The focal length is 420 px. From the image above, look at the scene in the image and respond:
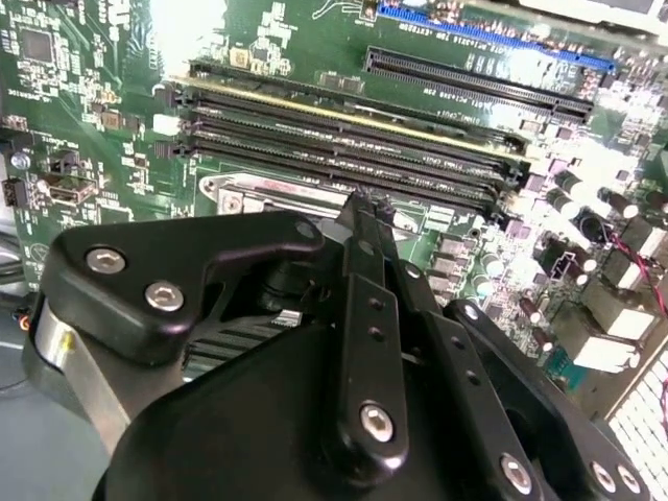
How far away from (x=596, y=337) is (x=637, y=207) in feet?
0.198

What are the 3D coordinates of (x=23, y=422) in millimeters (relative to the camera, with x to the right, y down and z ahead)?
(-151, 85, 200)

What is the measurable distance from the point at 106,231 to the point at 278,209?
116 millimetres

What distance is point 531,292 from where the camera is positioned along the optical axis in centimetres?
20.8

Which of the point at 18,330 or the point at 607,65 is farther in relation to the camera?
the point at 18,330

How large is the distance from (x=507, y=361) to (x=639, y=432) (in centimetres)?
13.4

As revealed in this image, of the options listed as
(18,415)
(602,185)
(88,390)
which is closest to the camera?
(88,390)

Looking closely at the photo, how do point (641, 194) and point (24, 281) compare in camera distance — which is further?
point (24, 281)

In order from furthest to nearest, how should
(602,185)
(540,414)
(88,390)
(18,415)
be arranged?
(18,415)
(602,185)
(540,414)
(88,390)

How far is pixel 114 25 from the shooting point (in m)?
0.161

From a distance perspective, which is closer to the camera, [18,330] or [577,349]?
[577,349]

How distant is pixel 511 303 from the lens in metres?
0.214

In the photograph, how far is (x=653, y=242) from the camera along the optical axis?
177mm

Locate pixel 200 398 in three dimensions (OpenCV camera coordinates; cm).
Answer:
(-2.0, 2.2, 6.1)

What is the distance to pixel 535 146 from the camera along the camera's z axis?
157mm

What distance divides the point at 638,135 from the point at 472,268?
89mm

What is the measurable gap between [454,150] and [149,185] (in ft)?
0.454

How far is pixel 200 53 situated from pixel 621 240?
204 mm

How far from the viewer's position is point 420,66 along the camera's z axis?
15.4 cm

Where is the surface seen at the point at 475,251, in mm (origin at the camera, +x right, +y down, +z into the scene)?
(69, 1, 200)

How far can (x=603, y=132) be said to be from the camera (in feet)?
0.561

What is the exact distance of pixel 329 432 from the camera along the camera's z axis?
6.2 centimetres

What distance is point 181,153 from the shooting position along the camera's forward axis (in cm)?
16.9
